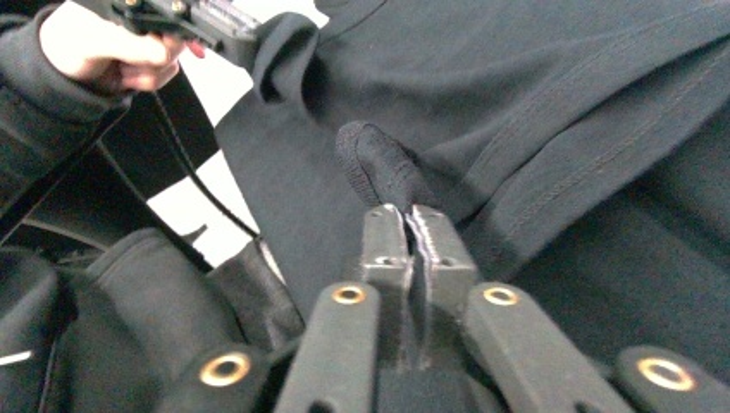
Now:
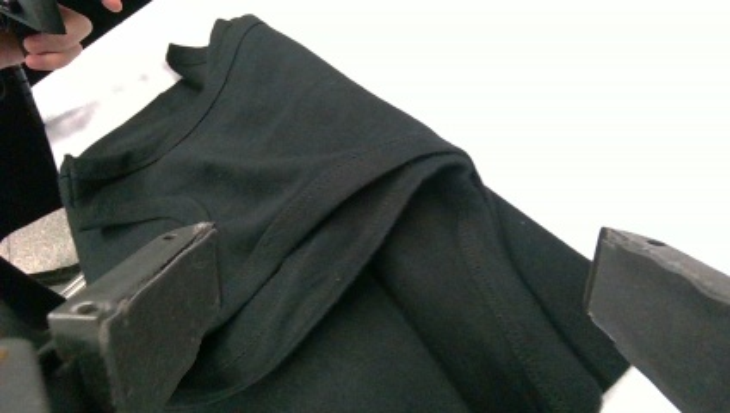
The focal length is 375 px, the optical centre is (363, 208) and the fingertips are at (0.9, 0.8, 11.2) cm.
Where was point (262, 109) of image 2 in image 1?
[452, 14]
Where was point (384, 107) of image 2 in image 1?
out of view
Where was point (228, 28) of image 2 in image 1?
out of view
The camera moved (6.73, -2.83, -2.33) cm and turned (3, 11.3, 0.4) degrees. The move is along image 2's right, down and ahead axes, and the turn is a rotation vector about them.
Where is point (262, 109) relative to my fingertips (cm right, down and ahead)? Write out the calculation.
In image 1: (452, 14)
Lens distortion: small
Without the rotation = (452, 14) rotated by (-3, -11.3, -0.4) degrees = (374, 43)
Parallax in x = 374 - 262 = 112 px
Pixels from centre = 374 - 363 = 11 px
Depth = (focal length · move right - pixels from centre · move ahead) / parallax = (375 · 6.73 - 11 · (-2.33)) / 112 = (2523.75 - (-25.63)) / 112 = 2549.38 / 112 = 22.8 cm
Right of the camera = (x - centre x) · depth / focal length = (262 - 363) · 22.8 / 375 = -6.1 cm
Down from the camera = (y - centre y) · depth / focal length = (109 - 208) · 22.8 / 375 = -6.0 cm
Offset = (right, down, depth) - fingertips = (-6.1, -6.0, 22.8) - (0.9, 0.8, 11.2) = (-7.0, -6.8, 11.6) cm
Between the fingers? no
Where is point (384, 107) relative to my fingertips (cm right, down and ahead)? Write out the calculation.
In image 1: out of view, so can't triangulate
Depth by eye ≈ 18.8 cm
Right of the camera = (x - centre x) · depth / focal length = (384 - 363) · 18.8 / 375 = 1.1 cm
Down from the camera = (y - centre y) · depth / focal length = (107 - 208) · 18.8 / 375 = -5.1 cm
Offset = (right, down, depth) - fingertips = (1.1, -5.1, 18.8) - (0.9, 0.8, 11.2) = (0.2, -5.9, 7.6) cm
Between the fingers? no
